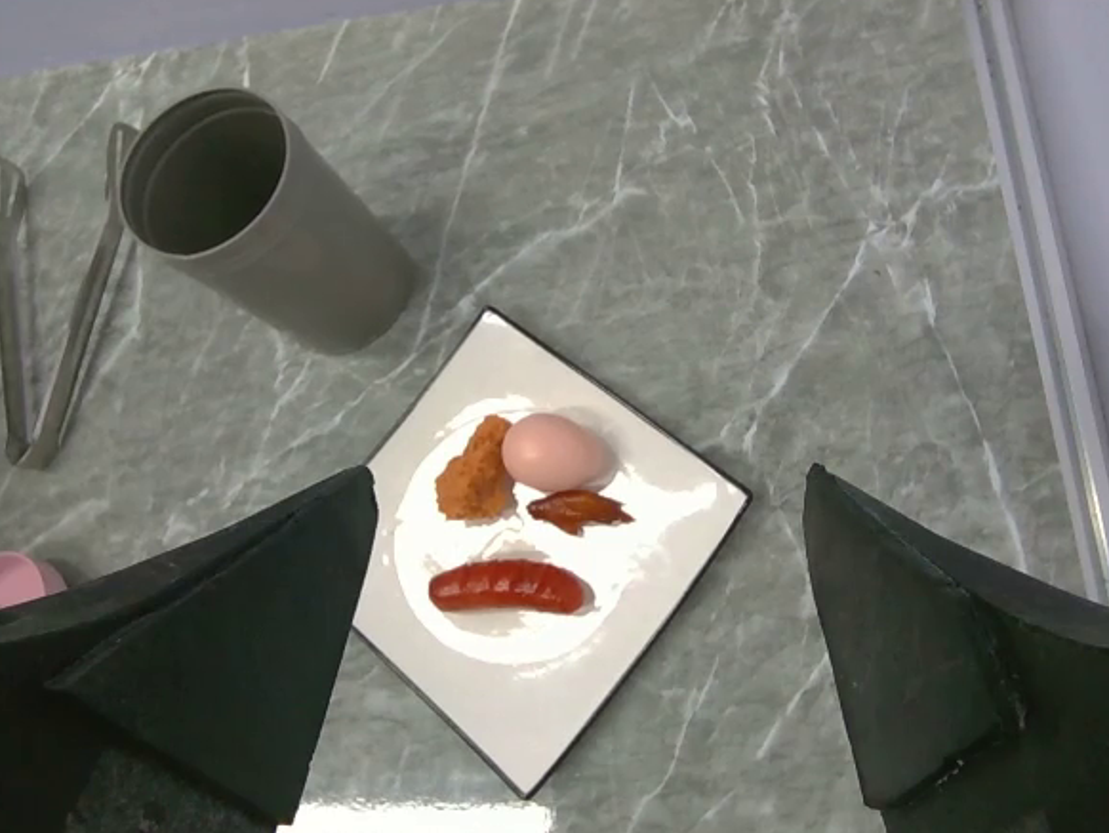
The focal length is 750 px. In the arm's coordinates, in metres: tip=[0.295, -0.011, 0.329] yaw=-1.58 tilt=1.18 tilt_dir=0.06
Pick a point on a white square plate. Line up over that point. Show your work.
White square plate: at (517, 679)
Where the gripper would land: (693, 576)
Gap right in the image ≈ -0.104 m
Gap up in the image ≈ -0.057 m
Image right, in the arm's axes = (cos(yaw), sin(yaw)) = (cos(-1.58), sin(-1.58)) = (-0.009, -1.000)
Image up, in the arm's axes = (-sin(yaw), cos(yaw)) = (1.000, -0.009)
Move = gap right · image right + gap up · image up = -0.104 · (-0.009, -1.000) + (-0.057) · (1.000, -0.009) = (-0.056, 0.105) m
New position = tip + move = (0.295, -0.011) + (-0.056, 0.105) = (0.239, 0.094) m
Distance to move = √((-0.056)² + 0.105²) = 0.119 m
Lined up before the move (within 0.02 m)? 0.119 ≥ 0.02, so no
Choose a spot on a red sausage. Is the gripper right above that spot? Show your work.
Red sausage: at (488, 584)
Where the gripper would land: (693, 576)
Gap right in the image ≈ -0.118 m
Gap up in the image ≈ -0.004 m
Image right, in the arm's axes = (cos(yaw), sin(yaw)) = (cos(-1.58), sin(-1.58)) = (-0.009, -1.000)
Image up, in the arm's axes = (-sin(yaw), cos(yaw)) = (1.000, -0.009)
Move = gap right · image right + gap up · image up = -0.118 · (-0.009, -1.000) + (-0.004) · (1.000, -0.009) = (-0.003, 0.118) m
New position = tip + move = (0.295, -0.011) + (-0.003, 0.118) = (0.292, 0.107) m
Distance to move = √((-0.003)² + 0.118²) = 0.118 m
Lined up (within 0.02 m)? 0.118 ≥ 0.02, so no
